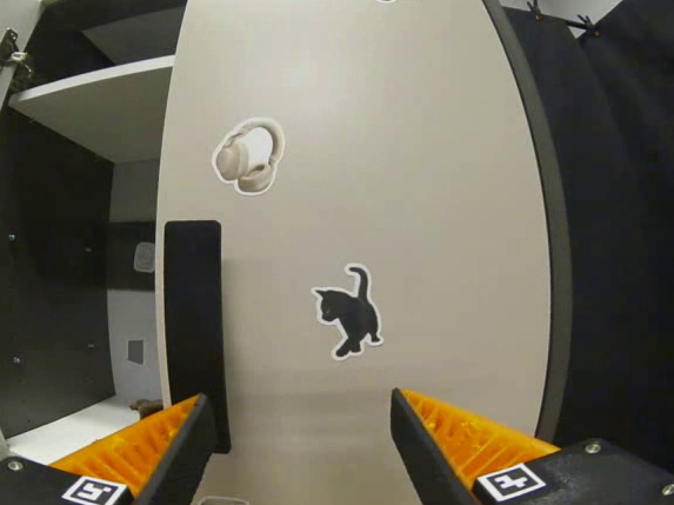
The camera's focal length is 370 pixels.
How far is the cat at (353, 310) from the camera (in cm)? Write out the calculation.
Physical span ≈ 3.6 cm
Edges: (316, 319), (375, 305)
Span in pixels = √((375 - 316)² + (319 - 305)²) = 61 px
Distance from the camera = focal length · physical span / span in pixels = 370 · 3.6 / 61 = 21.8 cm
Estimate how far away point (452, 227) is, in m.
0.21
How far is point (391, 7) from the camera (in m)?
0.25
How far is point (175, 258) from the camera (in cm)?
20.0
